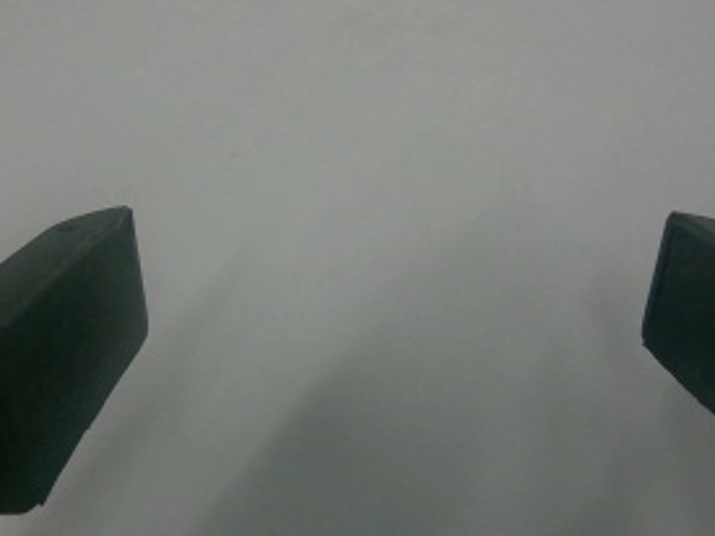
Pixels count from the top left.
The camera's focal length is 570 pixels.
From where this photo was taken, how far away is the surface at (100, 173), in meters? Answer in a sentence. The z-distance from the camera to the surface at (100, 173) is 0.175 m.
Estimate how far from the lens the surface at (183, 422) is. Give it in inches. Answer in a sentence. The distance from the camera to the surface at (183, 422) is 4.9 in.
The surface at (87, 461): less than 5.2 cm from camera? No.
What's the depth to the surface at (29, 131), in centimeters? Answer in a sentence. The surface at (29, 131) lies at roughly 19.4 cm from the camera.
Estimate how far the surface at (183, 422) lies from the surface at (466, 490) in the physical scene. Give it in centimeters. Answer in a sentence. The vector from the surface at (466, 490) to the surface at (183, 422) has a length of 6.1 cm.
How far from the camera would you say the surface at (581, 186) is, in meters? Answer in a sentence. The distance between the lens and the surface at (581, 186) is 0.139 m.
